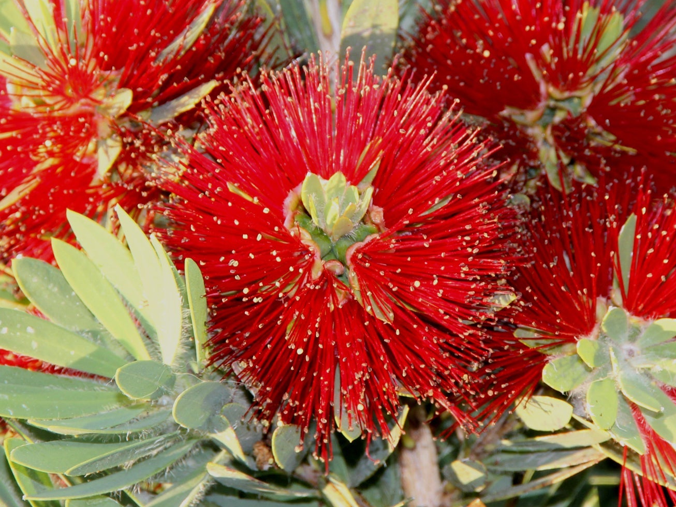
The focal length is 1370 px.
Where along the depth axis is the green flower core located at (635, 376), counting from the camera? approx. 22.3cm
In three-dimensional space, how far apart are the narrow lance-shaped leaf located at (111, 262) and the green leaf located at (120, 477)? approx. 3.4cm
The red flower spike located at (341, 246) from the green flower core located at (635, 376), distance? approx. 5.2cm
